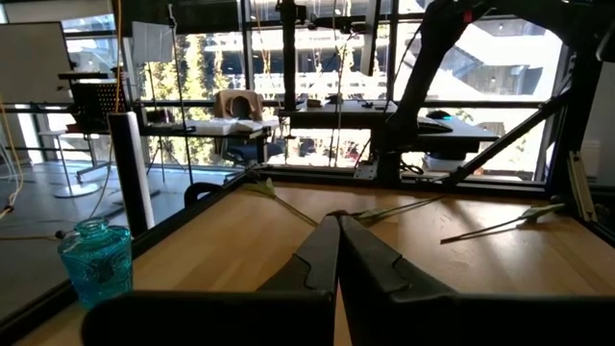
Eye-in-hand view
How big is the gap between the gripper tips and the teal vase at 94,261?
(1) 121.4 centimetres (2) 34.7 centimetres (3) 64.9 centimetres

(2)

